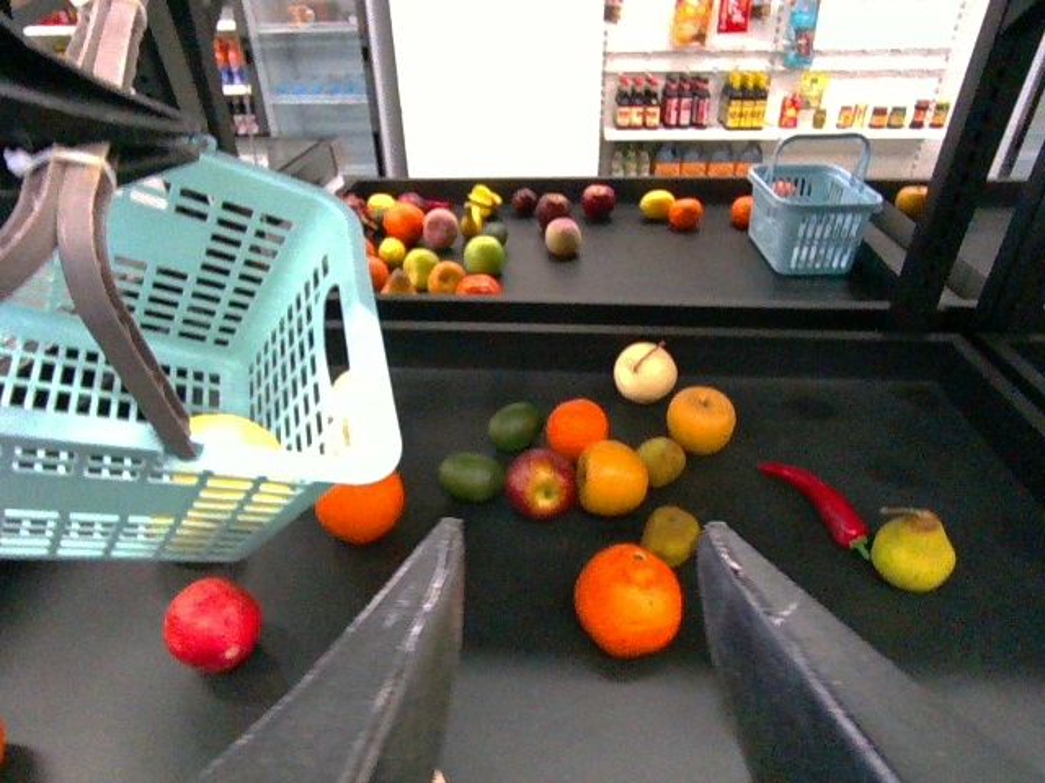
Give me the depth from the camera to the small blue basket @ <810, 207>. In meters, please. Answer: Roughly 1.339 m.
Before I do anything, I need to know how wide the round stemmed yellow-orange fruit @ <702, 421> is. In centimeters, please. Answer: Roughly 8.7 cm.
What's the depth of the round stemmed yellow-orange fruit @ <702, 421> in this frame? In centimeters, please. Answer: Roughly 83.5 cm.
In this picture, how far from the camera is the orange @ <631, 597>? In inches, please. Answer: Roughly 22.2 in.
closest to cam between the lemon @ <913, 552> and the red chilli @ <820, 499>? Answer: The lemon.
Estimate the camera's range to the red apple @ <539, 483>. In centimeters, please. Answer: Roughly 72.1 cm.
